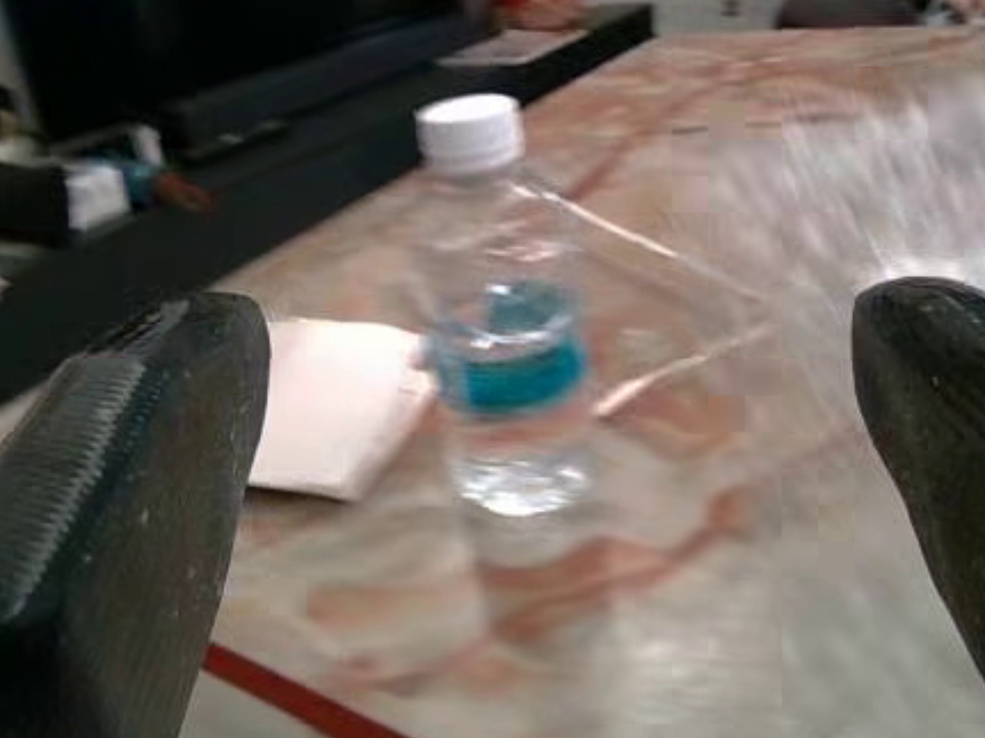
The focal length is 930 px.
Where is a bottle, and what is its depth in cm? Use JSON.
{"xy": [506, 341], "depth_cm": 28.4}
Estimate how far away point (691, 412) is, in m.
0.335
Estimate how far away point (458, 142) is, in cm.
26.9
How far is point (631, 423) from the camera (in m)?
0.332
